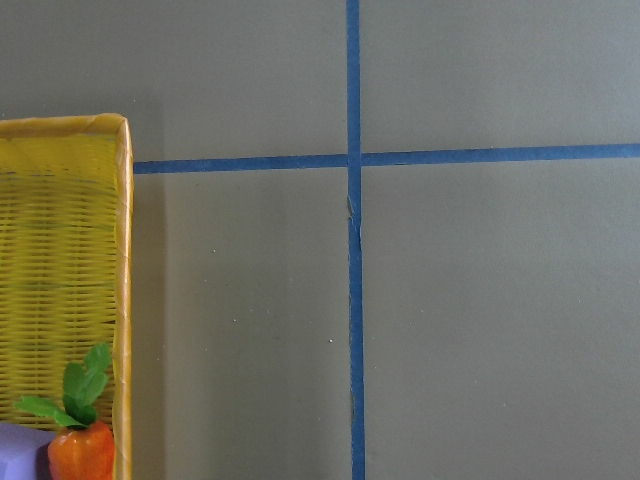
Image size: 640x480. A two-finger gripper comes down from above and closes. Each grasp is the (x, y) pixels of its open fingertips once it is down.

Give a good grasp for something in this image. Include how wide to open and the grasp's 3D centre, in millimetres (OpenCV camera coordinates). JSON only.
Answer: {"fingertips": [[50, 423], [66, 381]], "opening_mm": 32, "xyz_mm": [-186, 116, 327]}

